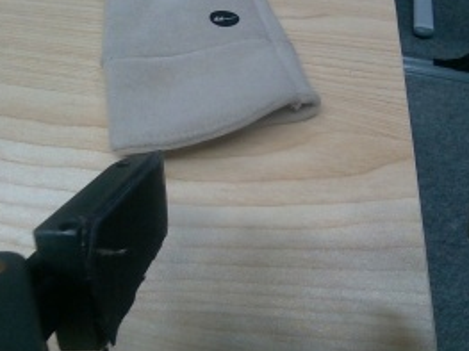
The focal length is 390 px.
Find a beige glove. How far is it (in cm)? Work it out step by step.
Position in the image: (202, 66)
Opposite edges: (104, 49), (281, 33)
Size in the image = sqrt((281 - 104)^2 + (49 - 33)^2) = 178 px
Actual size ≈ 8.5 cm
Depth = focal length * actual size / size in the image = 390 * 8.5 / 178 = 18.6 cm
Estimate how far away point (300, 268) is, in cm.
12.4
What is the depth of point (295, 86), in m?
0.167
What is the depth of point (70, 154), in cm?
14.9
